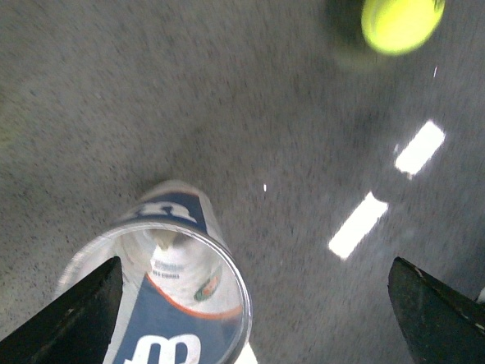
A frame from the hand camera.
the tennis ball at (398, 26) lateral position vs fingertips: 14.2 cm right.
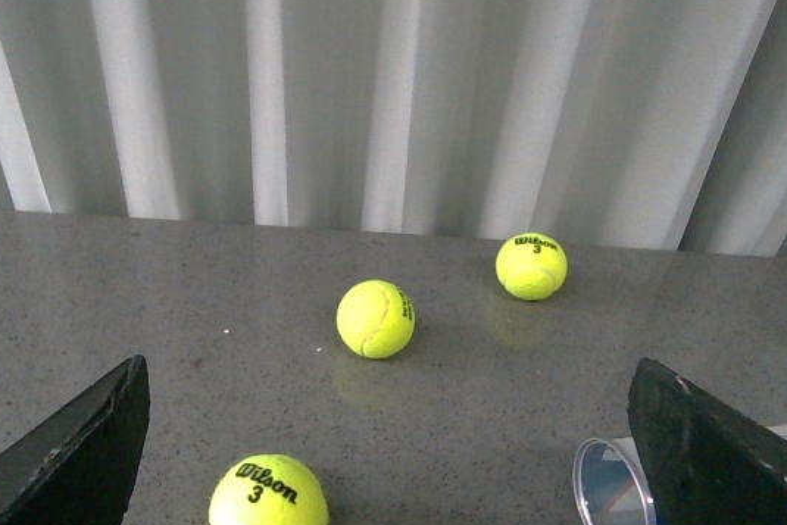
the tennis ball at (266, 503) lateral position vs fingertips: 4.3 cm left.
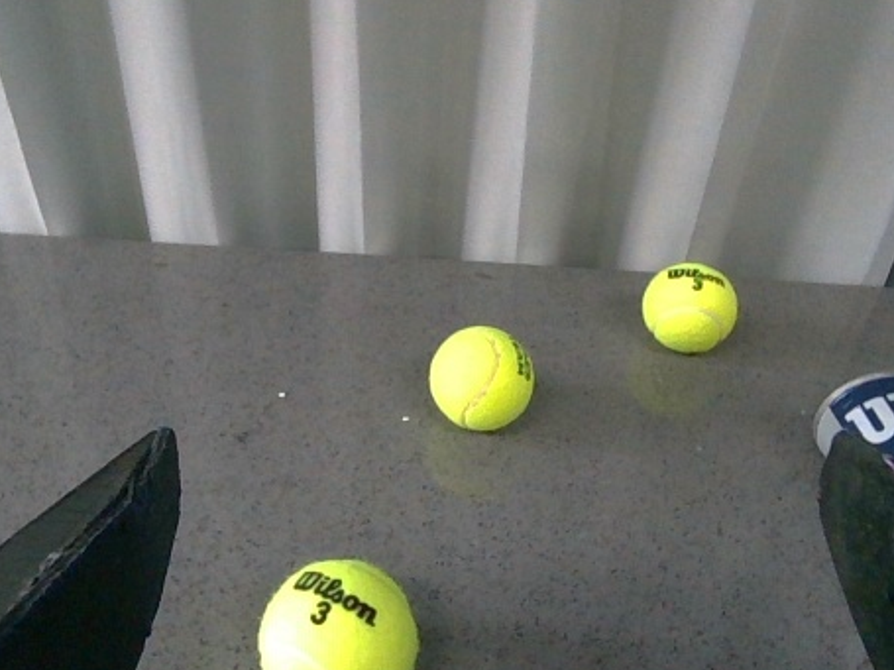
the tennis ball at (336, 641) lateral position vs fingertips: 4.2 cm left.
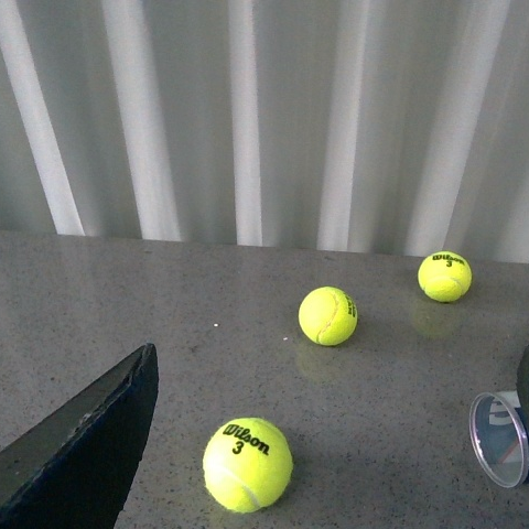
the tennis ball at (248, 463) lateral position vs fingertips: 4.1 cm left.
